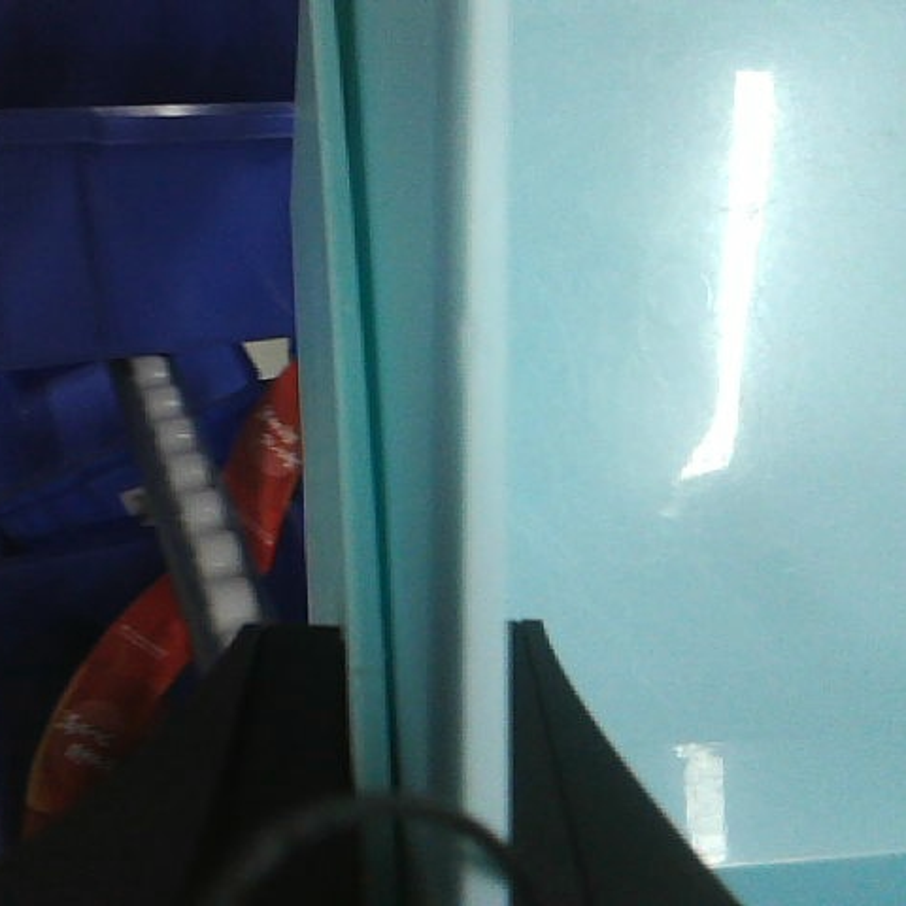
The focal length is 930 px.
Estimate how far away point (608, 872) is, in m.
0.07
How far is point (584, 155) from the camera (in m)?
0.18
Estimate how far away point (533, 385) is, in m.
0.17
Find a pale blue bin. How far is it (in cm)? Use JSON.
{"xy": [699, 378], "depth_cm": 18.0}
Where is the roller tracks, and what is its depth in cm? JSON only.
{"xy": [191, 512], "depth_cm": 53.7}
